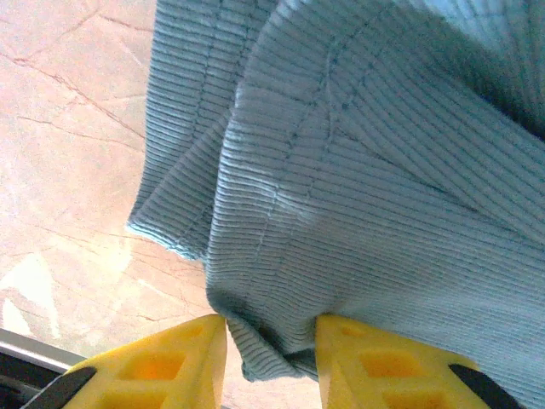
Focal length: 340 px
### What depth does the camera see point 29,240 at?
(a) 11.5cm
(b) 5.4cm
(a) 11.5cm

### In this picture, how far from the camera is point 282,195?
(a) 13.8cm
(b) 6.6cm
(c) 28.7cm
(b) 6.6cm

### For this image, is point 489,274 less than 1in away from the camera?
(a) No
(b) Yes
(a) No

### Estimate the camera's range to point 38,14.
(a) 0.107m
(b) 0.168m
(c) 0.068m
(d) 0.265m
(c) 0.068m

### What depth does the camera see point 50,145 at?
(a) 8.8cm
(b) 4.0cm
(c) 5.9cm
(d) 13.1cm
(a) 8.8cm

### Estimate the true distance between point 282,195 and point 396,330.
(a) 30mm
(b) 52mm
(b) 52mm

